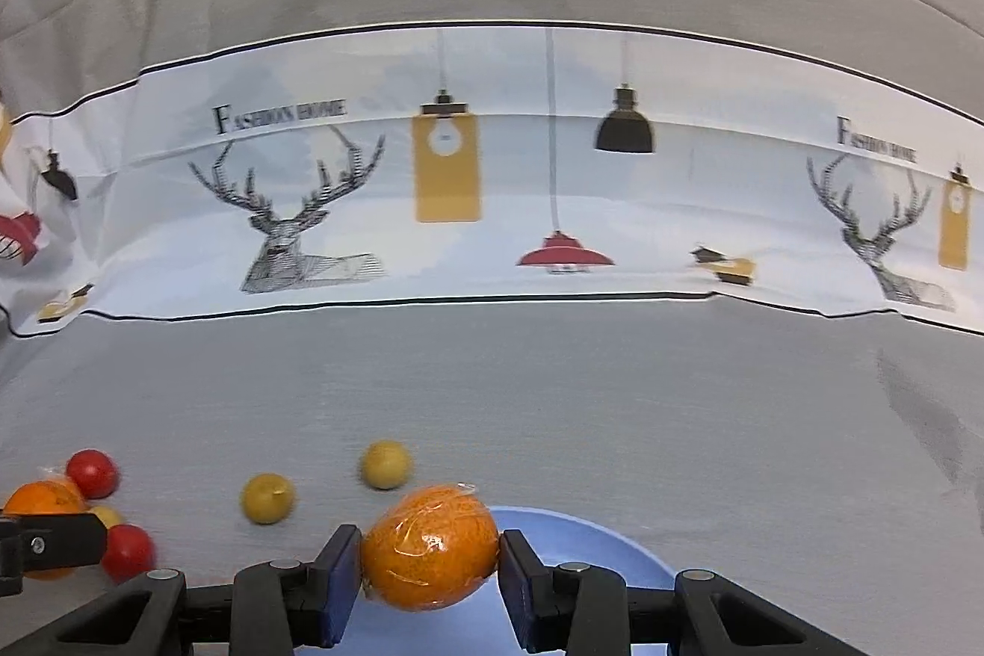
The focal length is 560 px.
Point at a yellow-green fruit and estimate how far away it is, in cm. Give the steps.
Pixel: (268, 497)
Edge pixels: (268, 473), (268, 524)
Size in pixels = 524 - 473 = 51 px
Actual size: about 2.7 cm
Distance from the camera = focal length * actual size / size in pixels = 560 * 2.7 / 51 = 29.6 cm
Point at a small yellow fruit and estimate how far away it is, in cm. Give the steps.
Pixel: (384, 463)
Edge pixels: (361, 465), (412, 465)
Size in pixels = 412 - 361 = 51 px
Actual size: about 2.8 cm
Distance from the camera = focal length * actual size / size in pixels = 560 * 2.8 / 51 = 30.7 cm
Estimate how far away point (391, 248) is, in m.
0.484
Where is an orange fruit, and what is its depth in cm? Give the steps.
Pixel: (434, 548)
Edge pixels: (383, 599), (480, 502)
Size in pixels = sqrt((480 - 383)^2 + (599 - 502)^2) = 137 px
Actual size: about 3.5 cm
Distance from the camera = focal length * actual size / size in pixels = 560 * 3.5 / 137 = 14.3 cm
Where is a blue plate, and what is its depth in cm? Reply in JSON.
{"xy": [463, 648], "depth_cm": 23.2}
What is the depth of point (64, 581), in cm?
26.0
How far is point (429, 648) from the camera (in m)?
0.233
